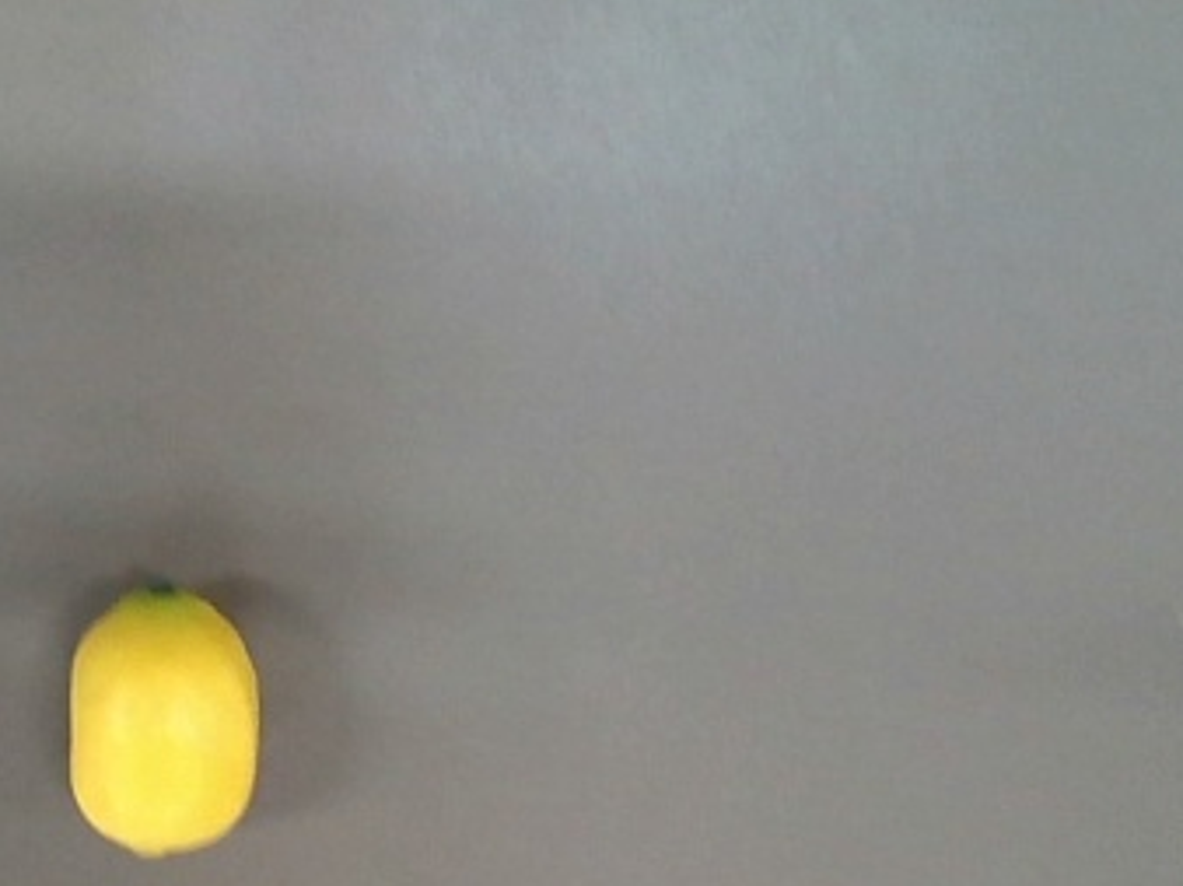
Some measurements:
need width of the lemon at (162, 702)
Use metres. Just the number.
0.059

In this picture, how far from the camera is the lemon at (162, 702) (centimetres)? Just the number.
42.6

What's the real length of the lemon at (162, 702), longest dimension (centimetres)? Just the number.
9.0

